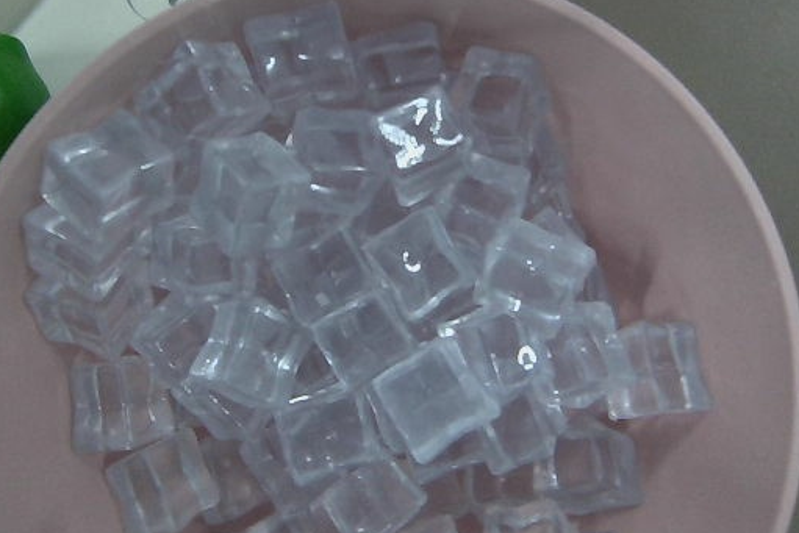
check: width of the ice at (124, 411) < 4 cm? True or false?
True
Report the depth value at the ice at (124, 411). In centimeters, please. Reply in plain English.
From the lens, the ice at (124, 411) is about 20.2 cm away.
